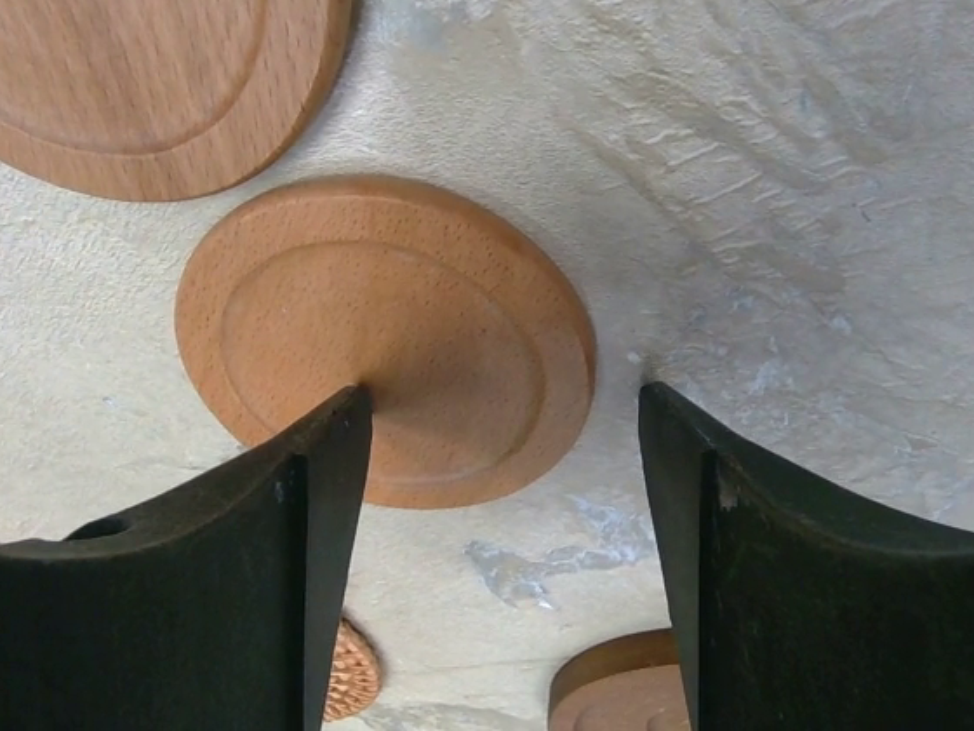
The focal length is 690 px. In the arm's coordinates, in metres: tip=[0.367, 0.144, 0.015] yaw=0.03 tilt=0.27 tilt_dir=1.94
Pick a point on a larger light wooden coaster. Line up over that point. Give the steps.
Larger light wooden coaster: at (383, 282)
Where the gripper would land: (503, 394)
Gap right in the image ≈ -0.023 m
Gap up in the image ≈ 0.029 m
Image right, in the arm's axes = (cos(yaw), sin(yaw)) = (cos(0.03), sin(0.03)) = (1.000, 0.030)
Image up, in the arm's axes = (-sin(yaw), cos(yaw)) = (-0.030, 1.000)
Move = gap right × image right + gap up × image up = -0.023 × (1.000, 0.030) + 0.029 × (-0.030, 1.000) = (-0.024, 0.028) m
Goal = tip + move = (0.367, 0.144) + (-0.024, 0.028) = (0.343, 0.172) m
Length of the move = √((-0.024)² + 0.028²) = 0.037 m
Lined up before moving (within 0.02 m)? 0.037 ≥ 0.02, so no
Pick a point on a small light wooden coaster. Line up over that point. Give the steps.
Small light wooden coaster: at (623, 686)
Where the gripper would land: (503, 394)
Gap right in the image ≈ 0.037 m
Gap up in the image ≈ -0.118 m
Image right, in the arm's axes = (cos(yaw), sin(yaw)) = (cos(0.03), sin(0.03)) = (1.000, 0.030)
Image up, in the arm's axes = (-sin(yaw), cos(yaw)) = (-0.030, 1.000)
Move = gap right × image right + gap up × image up = 0.037 × (1.000, 0.030) + (-0.118) × (-0.030, 1.000) = (0.041, -0.117) m
Goal = tip + move = (0.367, 0.144) + (0.041, -0.117) = (0.408, 0.027) m
Length of the move = √(0.041² + (-0.117)²) = 0.124 m
Lined up before moving (within 0.02 m)? 0.124 ≥ 0.02, so no
